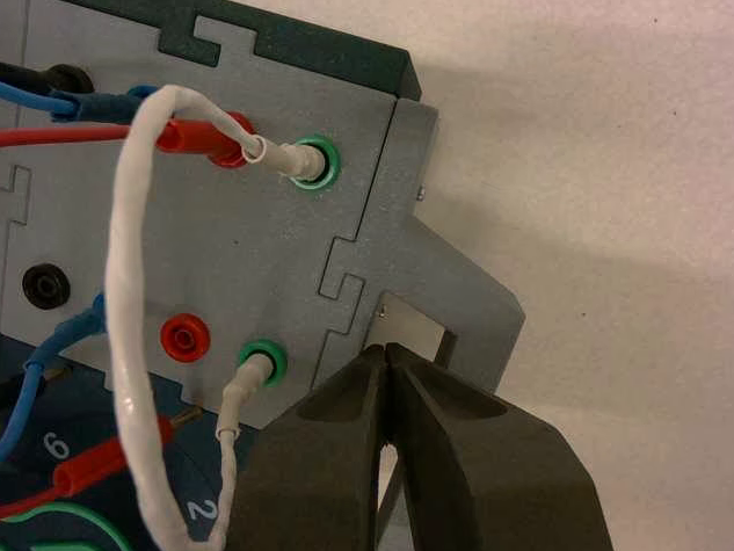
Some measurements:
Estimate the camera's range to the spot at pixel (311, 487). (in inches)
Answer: I'd estimate 2.7 in.
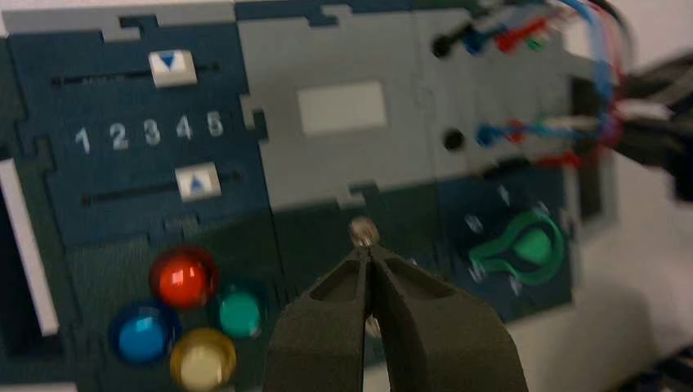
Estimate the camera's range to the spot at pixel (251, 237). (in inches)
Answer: I'd estimate 7.5 in.
